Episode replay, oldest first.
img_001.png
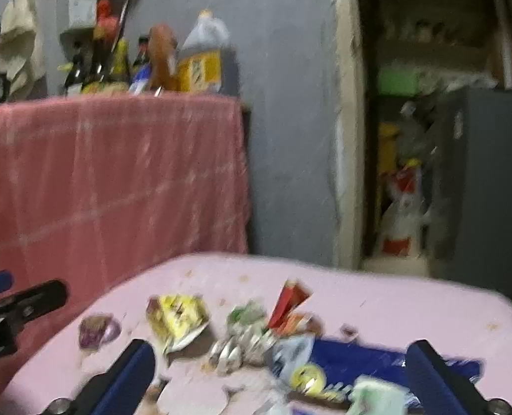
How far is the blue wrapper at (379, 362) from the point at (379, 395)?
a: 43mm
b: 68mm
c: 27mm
c: 27mm
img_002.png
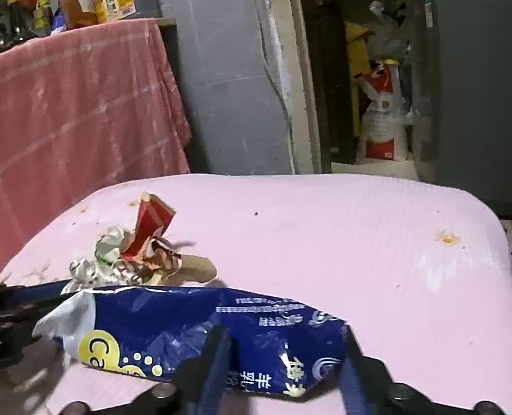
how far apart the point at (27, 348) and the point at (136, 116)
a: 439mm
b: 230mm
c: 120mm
a: 439mm
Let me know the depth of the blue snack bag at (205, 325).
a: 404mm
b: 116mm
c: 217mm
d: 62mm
b: 116mm
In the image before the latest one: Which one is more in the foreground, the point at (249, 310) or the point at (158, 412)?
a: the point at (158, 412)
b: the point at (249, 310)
a: the point at (158, 412)
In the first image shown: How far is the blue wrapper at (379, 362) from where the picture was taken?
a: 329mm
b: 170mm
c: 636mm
b: 170mm
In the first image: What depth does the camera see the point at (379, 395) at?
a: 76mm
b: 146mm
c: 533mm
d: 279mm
b: 146mm
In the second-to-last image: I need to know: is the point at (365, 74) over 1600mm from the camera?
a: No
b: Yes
a: No
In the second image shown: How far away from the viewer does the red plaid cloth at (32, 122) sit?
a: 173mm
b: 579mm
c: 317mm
c: 317mm
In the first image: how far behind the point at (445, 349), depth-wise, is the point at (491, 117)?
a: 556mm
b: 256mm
a: 556mm
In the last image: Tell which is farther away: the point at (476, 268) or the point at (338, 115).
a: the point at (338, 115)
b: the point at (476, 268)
a: the point at (338, 115)
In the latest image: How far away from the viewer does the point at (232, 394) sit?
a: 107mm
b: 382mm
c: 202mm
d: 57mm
a: 107mm
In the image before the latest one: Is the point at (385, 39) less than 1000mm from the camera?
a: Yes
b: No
b: No
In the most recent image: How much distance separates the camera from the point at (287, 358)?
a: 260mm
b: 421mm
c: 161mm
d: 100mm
d: 100mm
